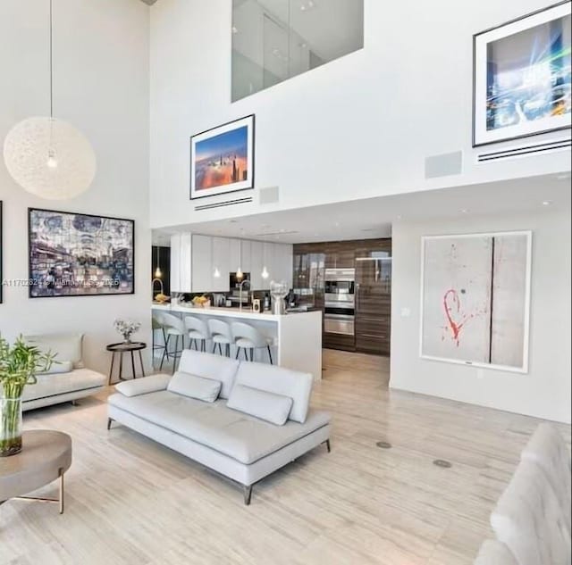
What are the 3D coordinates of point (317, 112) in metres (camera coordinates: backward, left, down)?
(-4.31, -0.37, -1.97)

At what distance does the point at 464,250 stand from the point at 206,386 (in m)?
2.66

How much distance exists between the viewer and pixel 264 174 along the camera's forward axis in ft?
15.9

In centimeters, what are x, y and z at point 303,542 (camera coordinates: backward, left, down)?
(-231, -11, 161)

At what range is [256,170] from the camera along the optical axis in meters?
4.92

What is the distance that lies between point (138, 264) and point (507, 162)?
5.44 meters

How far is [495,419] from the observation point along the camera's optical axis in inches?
135

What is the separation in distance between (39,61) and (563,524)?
6808mm

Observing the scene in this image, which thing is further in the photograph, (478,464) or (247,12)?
(247,12)

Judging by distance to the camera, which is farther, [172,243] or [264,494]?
[172,243]

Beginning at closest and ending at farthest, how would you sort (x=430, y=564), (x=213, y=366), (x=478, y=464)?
(x=430, y=564) < (x=478, y=464) < (x=213, y=366)

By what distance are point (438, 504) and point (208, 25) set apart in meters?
6.59

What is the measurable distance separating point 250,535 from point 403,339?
12.0ft

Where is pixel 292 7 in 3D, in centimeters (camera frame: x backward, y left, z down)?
(-529, -9, -389)

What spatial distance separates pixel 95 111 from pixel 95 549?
18.7ft

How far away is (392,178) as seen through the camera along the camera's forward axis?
3.75 meters

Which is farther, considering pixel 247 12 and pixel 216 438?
pixel 247 12

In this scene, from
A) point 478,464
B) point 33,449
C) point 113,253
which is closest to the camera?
point 33,449

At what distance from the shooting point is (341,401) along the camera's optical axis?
499 cm

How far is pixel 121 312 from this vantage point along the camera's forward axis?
609 cm

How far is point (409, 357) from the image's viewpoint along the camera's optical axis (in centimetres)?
530

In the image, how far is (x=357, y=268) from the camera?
830 cm

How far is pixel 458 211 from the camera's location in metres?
4.23
